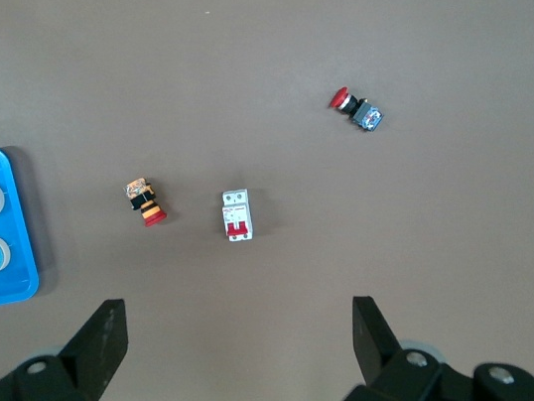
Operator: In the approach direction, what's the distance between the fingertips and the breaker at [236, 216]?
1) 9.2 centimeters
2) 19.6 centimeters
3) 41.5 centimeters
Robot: 3)
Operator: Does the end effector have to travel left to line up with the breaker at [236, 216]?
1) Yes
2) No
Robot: 1)
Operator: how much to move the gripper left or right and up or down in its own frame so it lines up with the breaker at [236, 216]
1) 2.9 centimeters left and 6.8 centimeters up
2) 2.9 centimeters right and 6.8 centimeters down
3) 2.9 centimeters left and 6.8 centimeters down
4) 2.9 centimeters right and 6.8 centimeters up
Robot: 3)
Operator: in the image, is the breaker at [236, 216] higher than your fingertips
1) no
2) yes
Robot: 2)
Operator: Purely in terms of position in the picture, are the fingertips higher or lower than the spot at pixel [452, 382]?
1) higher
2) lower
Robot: 1)
